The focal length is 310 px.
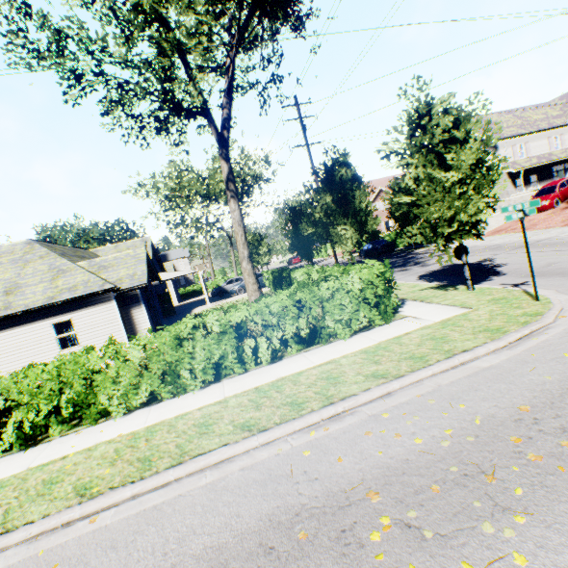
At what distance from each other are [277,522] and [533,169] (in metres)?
42.9

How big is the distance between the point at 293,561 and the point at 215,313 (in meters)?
5.69

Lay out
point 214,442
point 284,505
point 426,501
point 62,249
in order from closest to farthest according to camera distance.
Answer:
point 426,501 → point 284,505 → point 214,442 → point 62,249

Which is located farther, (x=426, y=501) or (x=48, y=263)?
(x=48, y=263)

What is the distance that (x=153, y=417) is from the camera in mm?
6936

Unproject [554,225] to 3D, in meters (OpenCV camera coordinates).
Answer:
(17.33, -3.74, 19.86)

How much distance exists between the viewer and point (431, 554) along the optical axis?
2.76m

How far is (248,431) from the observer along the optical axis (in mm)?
5301

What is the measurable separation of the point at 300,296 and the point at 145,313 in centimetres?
1128

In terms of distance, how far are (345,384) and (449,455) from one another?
2416 millimetres

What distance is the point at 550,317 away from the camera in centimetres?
663

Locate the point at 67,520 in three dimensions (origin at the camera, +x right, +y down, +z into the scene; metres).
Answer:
(-3.07, 3.36, 4.40)

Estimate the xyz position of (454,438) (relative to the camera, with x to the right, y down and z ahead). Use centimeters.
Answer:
(222, 201, 405)

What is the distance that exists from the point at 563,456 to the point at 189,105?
16086mm

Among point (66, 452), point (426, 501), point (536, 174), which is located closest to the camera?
point (426, 501)

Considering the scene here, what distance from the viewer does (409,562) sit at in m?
2.73

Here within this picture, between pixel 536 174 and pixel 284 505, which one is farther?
pixel 536 174

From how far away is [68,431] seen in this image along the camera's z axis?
738 cm

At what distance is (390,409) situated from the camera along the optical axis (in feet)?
16.6

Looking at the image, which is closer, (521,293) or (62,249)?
(521,293)

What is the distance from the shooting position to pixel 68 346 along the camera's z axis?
15724mm

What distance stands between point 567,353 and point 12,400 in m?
11.9

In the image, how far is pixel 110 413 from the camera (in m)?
7.62
